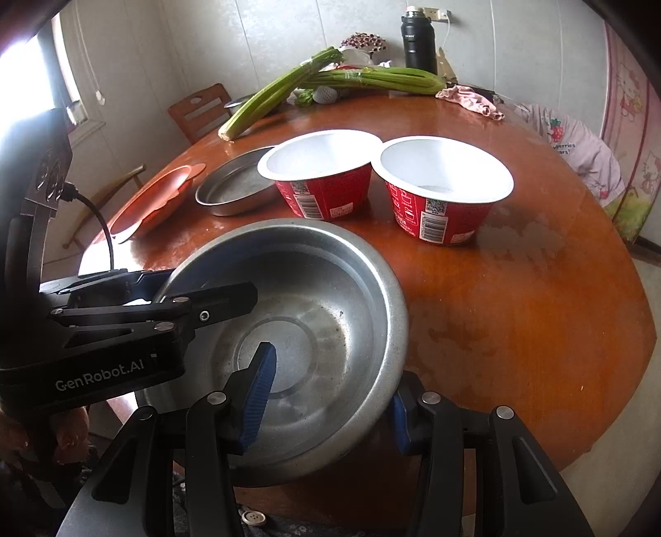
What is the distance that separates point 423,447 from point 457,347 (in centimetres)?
8.4

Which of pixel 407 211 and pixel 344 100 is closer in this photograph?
pixel 407 211

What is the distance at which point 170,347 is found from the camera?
0.224 feet

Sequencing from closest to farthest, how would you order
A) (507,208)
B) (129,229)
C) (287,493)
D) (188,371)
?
1. (287,493)
2. (188,371)
3. (507,208)
4. (129,229)

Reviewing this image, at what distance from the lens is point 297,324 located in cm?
15.0

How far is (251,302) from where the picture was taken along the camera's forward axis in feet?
0.447

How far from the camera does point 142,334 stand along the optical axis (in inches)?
2.49

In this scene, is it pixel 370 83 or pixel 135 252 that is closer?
pixel 135 252

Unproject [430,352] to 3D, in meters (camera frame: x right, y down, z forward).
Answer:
(0.059, 0.039, 0.131)

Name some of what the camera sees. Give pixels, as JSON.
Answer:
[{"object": "pink garment", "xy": [578, 153]}]

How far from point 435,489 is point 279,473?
0.052 m

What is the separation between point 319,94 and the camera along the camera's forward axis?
0.507 meters

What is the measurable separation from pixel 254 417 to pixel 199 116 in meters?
1.372

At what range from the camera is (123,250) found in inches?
10.68

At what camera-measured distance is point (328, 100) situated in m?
0.516

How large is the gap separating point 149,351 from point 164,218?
10.73 inches

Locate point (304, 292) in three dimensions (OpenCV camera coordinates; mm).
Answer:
(-13, 6, 156)

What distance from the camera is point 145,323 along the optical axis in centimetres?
7.0
